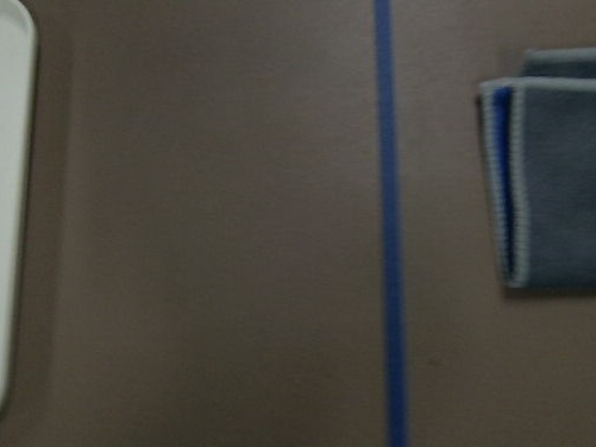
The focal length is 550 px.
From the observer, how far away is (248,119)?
32.3 centimetres

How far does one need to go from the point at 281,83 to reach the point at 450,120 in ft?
0.33

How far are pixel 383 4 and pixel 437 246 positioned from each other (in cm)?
15.1

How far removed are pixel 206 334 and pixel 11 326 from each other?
0.11m

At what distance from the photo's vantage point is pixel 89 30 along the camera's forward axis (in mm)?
342

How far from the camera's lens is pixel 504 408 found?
28.2 centimetres

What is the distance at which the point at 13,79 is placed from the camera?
1.104 feet

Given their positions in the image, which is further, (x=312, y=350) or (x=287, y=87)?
(x=287, y=87)

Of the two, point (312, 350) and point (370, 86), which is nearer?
point (312, 350)

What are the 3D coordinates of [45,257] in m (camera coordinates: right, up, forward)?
(-0.142, -0.019, 0.312)

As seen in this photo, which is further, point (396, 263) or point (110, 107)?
point (110, 107)

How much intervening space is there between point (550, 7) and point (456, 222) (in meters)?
0.14

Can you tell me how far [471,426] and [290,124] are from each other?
7.55 inches

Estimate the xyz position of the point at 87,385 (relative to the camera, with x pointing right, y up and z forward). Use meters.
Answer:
(-0.113, -0.087, 0.295)

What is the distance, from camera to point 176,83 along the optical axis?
33.1 centimetres

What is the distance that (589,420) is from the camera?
0.912 feet

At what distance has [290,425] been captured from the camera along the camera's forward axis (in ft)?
0.94

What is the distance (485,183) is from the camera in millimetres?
307

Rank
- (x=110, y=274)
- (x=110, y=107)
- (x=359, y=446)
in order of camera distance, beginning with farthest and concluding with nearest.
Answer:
(x=110, y=107)
(x=110, y=274)
(x=359, y=446)

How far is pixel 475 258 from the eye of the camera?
29.9 cm

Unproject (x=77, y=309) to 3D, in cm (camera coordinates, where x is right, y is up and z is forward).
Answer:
(-12.2, -4.8, 30.4)

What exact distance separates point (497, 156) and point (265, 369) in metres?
0.17

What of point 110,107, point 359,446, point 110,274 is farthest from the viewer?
point 110,107
